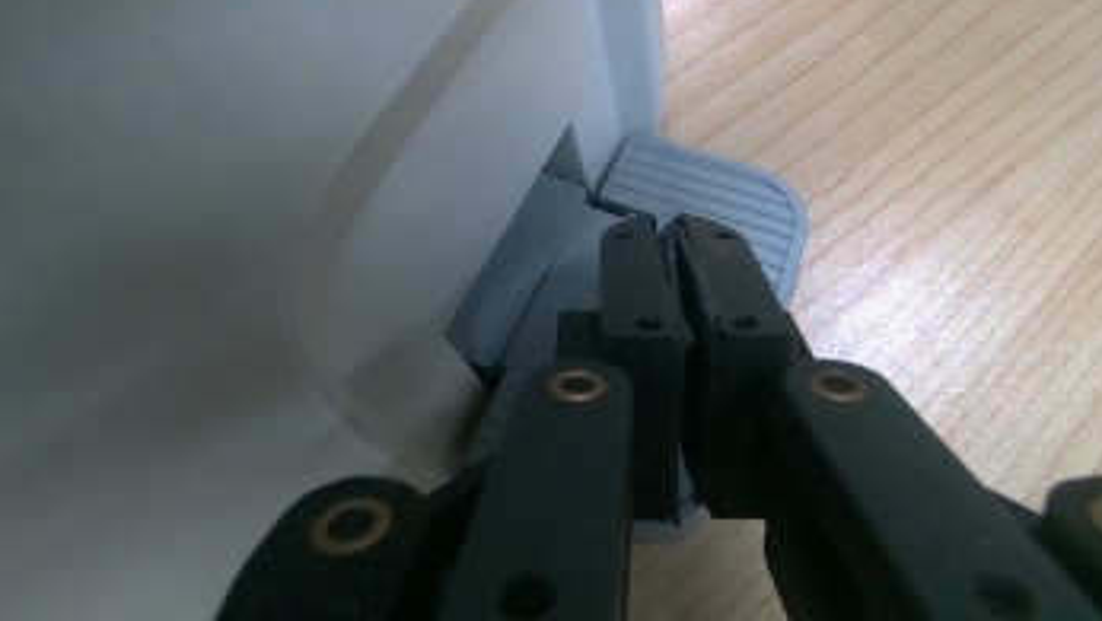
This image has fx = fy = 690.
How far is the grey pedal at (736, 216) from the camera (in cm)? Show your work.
True size ≈ 3.6 cm
Edge pixels: (619, 156), (803, 250)
Apparent size = √((803 - 619)² + (250 - 156)²) = 207 px
Depth = focal length × true size / apparent size = 690 × 3.6 / 207 = 12.0 cm
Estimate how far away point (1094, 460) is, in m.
0.106
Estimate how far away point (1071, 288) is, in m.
0.121
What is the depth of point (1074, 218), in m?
0.127
